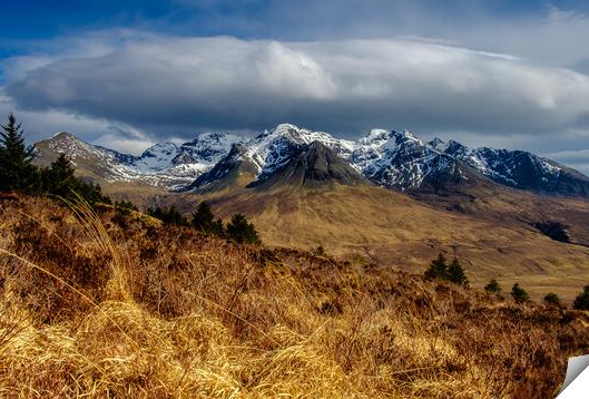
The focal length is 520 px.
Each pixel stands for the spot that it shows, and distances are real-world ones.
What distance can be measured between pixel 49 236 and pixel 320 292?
3.29 metres

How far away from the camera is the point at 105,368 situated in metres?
3.59

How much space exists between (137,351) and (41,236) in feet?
9.63

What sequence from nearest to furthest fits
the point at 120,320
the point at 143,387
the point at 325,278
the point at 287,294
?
the point at 143,387
the point at 120,320
the point at 287,294
the point at 325,278

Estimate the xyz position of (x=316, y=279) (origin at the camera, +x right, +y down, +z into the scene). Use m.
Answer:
(0.31, 1.11, 7.25)

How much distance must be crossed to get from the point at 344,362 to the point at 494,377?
53.0 inches

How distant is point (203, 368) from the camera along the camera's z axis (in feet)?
12.6

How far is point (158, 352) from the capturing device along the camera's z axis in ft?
12.4

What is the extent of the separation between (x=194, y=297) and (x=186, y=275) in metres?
0.67

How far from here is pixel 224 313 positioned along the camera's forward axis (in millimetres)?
4615

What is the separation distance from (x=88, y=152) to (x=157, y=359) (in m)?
10.9

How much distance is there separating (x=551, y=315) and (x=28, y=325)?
8.66 metres

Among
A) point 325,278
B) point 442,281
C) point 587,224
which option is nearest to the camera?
point 325,278

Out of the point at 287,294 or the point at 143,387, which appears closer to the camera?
the point at 143,387

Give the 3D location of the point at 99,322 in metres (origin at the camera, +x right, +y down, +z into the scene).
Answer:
(-1.55, 0.98, 4.12)

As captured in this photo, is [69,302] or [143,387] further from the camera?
[69,302]

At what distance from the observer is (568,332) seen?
21.2ft

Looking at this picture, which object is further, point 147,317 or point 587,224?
point 587,224

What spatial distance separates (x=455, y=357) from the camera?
4697 mm

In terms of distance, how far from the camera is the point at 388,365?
14.2ft

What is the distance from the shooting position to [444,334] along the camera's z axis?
17.6ft

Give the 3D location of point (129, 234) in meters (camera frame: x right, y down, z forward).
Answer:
(-2.78, 0.59, 8.68)

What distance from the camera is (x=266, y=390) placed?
383 cm
